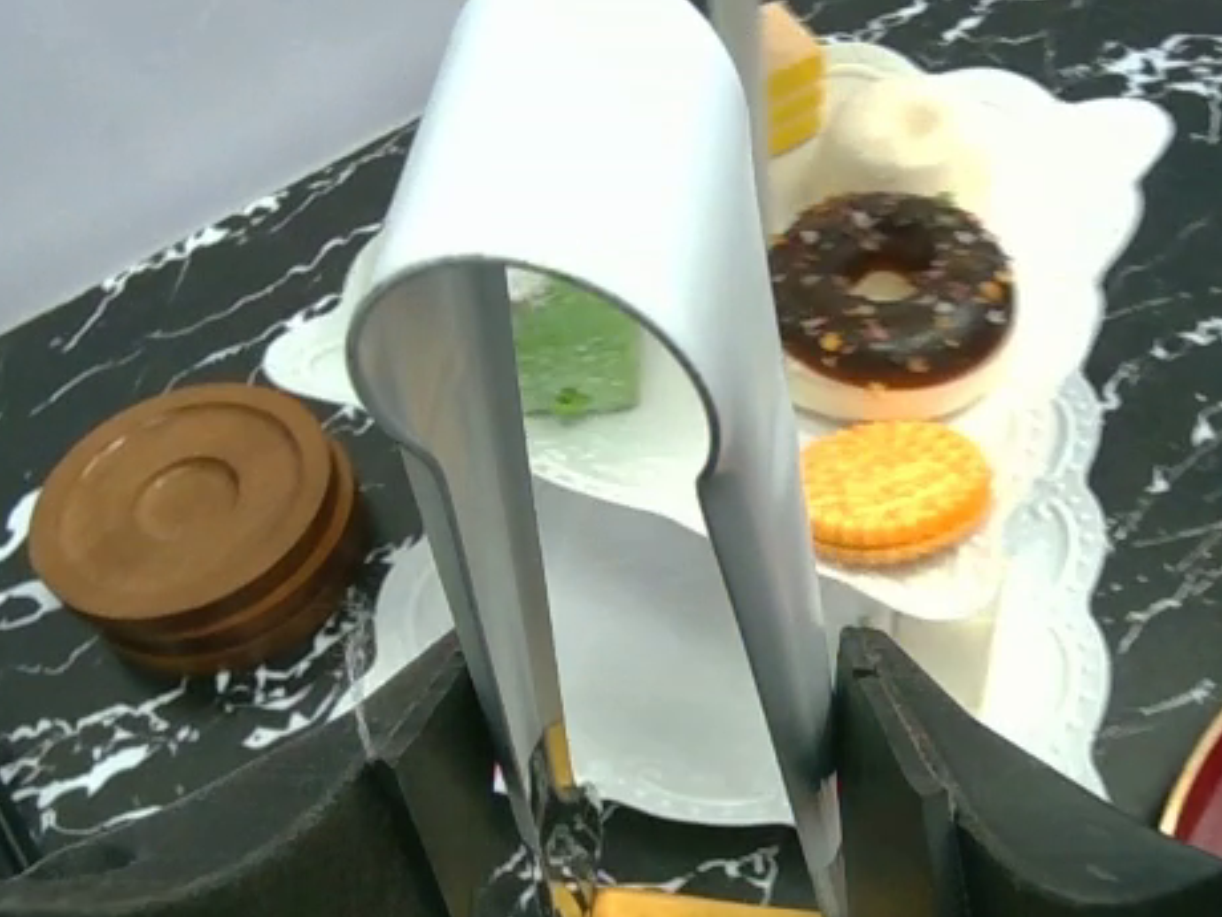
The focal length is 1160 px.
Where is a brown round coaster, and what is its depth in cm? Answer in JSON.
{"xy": [189, 493], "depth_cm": 42.6}
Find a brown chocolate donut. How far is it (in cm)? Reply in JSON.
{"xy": [909, 344], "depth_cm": 27.4}
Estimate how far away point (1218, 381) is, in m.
0.471
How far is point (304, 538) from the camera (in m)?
0.408
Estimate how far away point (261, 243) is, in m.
0.559
